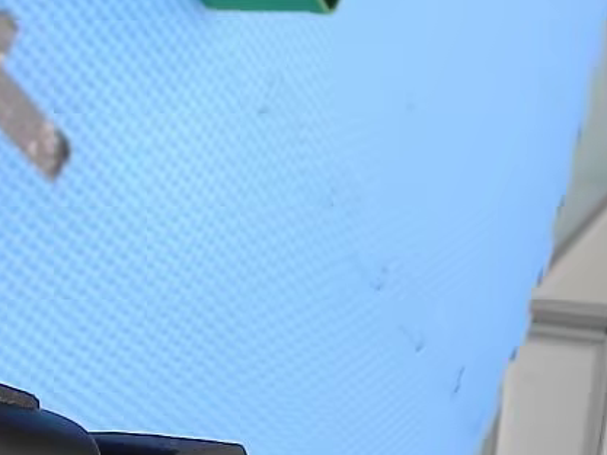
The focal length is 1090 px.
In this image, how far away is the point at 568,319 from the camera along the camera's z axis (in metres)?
1.411

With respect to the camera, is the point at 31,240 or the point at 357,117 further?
the point at 357,117

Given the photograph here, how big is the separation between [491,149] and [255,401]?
234mm

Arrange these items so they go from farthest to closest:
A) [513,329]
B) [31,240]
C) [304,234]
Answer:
[513,329], [304,234], [31,240]

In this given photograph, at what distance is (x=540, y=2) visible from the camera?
2.098 ft

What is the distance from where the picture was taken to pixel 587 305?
143.1 cm

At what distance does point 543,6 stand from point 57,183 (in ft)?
1.298

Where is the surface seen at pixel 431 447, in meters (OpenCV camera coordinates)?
(0.078, 0.132, 0.611)

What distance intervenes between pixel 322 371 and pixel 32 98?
8.64 inches

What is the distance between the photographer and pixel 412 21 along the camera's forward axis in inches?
20.55

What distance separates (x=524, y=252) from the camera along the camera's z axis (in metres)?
0.673

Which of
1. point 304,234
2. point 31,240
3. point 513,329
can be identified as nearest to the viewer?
point 31,240

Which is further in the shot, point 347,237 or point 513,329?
point 513,329

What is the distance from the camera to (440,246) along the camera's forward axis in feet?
1.888

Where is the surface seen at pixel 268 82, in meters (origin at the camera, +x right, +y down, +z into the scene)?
(-0.014, -0.059, 0.435)

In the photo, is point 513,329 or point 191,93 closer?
point 191,93

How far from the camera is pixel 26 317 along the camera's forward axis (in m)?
0.348

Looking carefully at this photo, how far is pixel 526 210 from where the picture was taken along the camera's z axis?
66.7 centimetres

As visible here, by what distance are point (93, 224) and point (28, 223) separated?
1.16 inches

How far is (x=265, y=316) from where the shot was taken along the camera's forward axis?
1.500 feet

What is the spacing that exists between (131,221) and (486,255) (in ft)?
0.974

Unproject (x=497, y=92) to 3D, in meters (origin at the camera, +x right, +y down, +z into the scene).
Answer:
(0.114, -0.077, 0.610)
